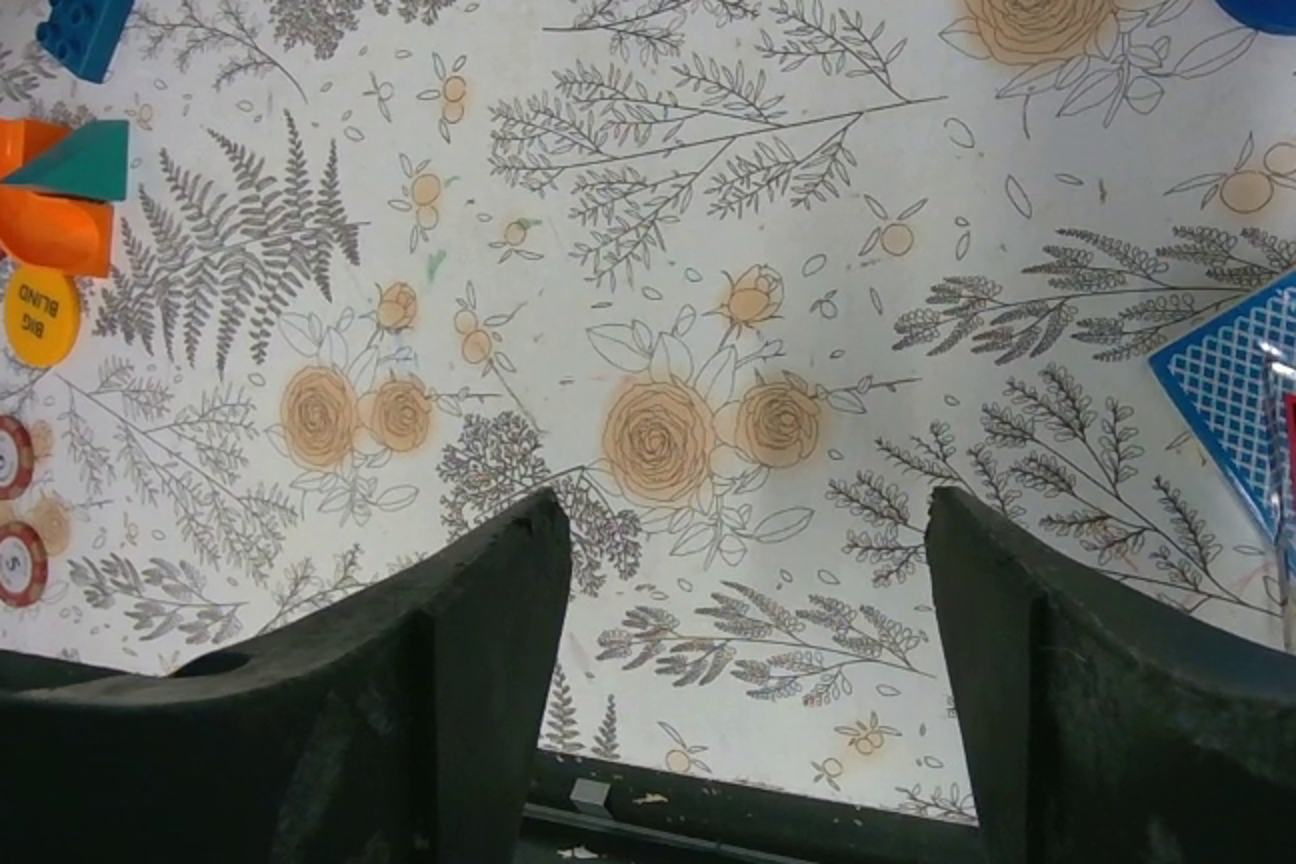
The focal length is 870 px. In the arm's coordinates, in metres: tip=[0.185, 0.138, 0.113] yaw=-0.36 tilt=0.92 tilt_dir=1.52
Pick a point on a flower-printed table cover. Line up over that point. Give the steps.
Flower-printed table cover: pixel (697, 213)
Going straight down, the gripper lands at: (894, 459)
Offset right in the image ≈ -0.062 m
Offset up in the image ≈ 0.076 m
Image right, in the arm's axes = (cos(yaw), sin(yaw)) = (cos(-0.36), sin(-0.36)) = (0.936, -0.352)
Image up, in the arm's axes = (-sin(yaw), cos(yaw)) = (0.352, 0.936)
Move = offset right × image right + offset up × image up = -0.062 × (0.936, -0.352) + 0.076 × (0.352, 0.936) = (-0.031, 0.093) m
Goal = tip + move = (0.185, 0.138) + (-0.031, 0.093) = (0.154, 0.231) m
Length of the move = √((-0.031)² + 0.093²) = 0.098 m
Already lined up (within 0.02 m)? 0.098 ≥ 0.02, so no
